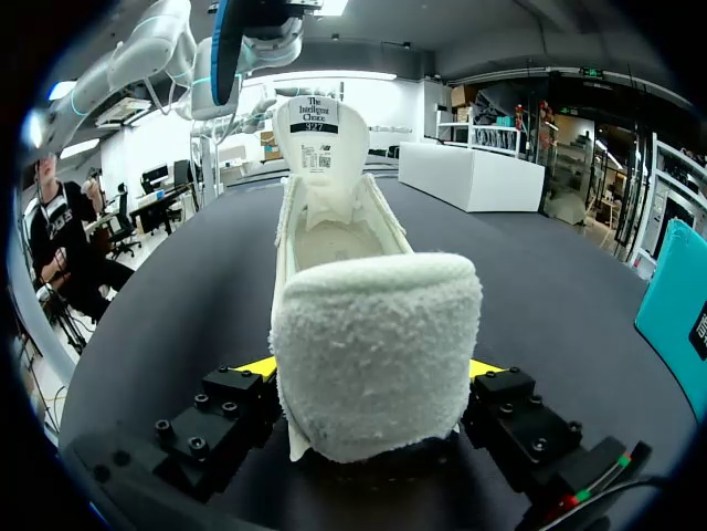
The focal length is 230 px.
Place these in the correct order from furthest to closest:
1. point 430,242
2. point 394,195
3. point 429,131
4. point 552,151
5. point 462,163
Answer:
point 429,131 → point 552,151 → point 394,195 → point 462,163 → point 430,242

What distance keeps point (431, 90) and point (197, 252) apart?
17.963 ft

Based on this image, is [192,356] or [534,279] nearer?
[192,356]

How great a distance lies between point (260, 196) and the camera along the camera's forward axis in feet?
2.084

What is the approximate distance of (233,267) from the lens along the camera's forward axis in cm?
26.6

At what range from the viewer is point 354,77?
133.32 inches

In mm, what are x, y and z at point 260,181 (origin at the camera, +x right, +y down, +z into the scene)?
(-553, -455, 1016)

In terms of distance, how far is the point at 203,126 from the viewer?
1151 mm

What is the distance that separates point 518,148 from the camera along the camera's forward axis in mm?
2422

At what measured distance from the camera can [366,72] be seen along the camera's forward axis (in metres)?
3.308

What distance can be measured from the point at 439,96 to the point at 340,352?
18.579 ft

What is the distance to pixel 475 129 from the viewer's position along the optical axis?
3148 mm

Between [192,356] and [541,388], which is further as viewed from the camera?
[192,356]

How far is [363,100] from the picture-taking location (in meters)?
3.589

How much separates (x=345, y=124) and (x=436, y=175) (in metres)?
0.476

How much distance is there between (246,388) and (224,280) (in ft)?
0.729

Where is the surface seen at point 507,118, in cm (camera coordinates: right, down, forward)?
(198.2, -220.4, 236.0)

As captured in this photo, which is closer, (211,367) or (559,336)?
(211,367)

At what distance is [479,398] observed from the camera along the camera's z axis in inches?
2.77

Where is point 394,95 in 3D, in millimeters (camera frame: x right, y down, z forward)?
(511, -3591, 3714)

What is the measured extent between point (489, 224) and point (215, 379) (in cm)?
47.9

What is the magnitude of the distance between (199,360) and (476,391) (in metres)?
0.193

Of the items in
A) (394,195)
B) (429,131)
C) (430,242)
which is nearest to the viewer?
(430,242)
